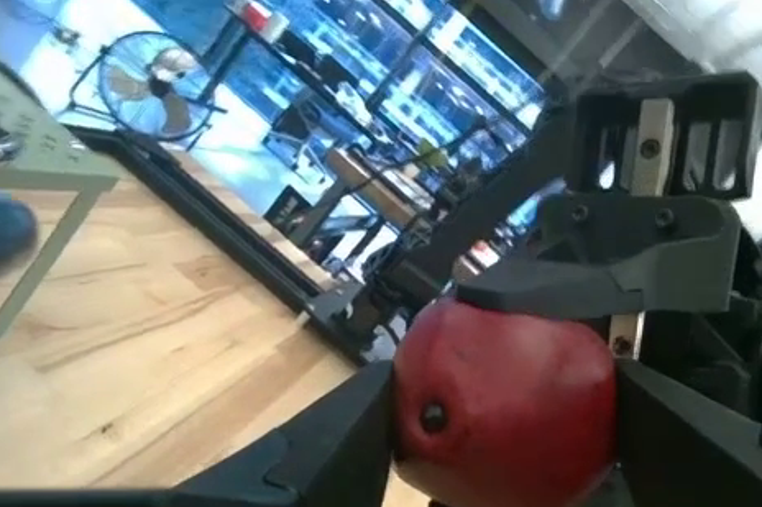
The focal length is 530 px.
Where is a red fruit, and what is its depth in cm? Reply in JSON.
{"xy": [503, 414], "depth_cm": 9.0}
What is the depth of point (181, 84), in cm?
314.7
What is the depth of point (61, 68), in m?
3.033
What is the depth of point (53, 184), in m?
0.270
